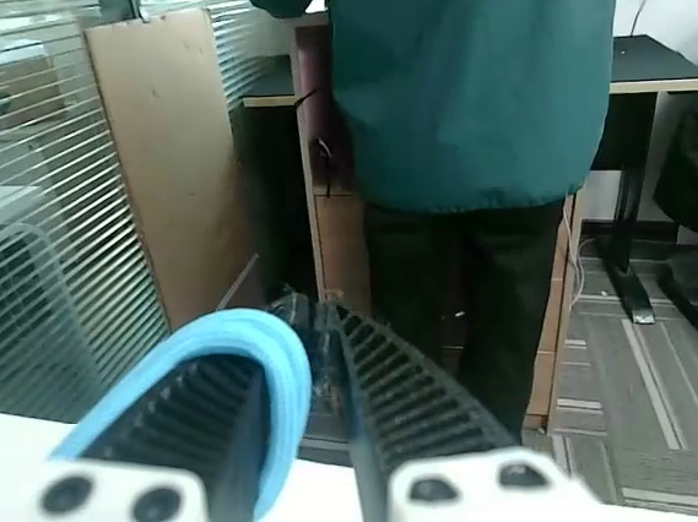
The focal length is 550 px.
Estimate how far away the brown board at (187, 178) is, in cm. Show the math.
Actual size ≈ 65.1 cm
Endpoints: (146, 22), (219, 299)
Apparent size = sqrt((219 - 146)^2 + (299 - 22)^2) = 286 px
Depth = focal length * actual size / apparent size = 550 * 65.1 / 286 = 125.2 cm
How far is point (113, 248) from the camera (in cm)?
100.6
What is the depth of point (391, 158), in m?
0.80
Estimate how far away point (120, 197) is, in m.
1.03
